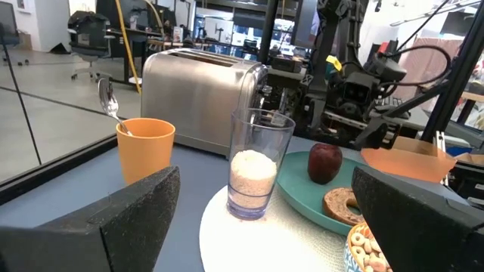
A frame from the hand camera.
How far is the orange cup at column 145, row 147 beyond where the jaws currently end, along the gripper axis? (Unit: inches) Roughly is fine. around 8in
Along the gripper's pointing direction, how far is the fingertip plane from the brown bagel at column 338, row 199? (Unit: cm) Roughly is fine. around 25cm
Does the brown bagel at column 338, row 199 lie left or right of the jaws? right
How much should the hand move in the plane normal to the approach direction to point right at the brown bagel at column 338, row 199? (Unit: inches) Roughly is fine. right by 6in, down by 7in
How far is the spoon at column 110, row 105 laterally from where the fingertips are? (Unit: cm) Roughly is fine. left by 20cm
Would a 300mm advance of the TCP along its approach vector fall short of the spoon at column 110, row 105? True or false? false
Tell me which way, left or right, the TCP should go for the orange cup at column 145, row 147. left
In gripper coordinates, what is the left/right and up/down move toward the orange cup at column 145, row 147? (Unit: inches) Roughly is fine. left by 6in, down by 3in
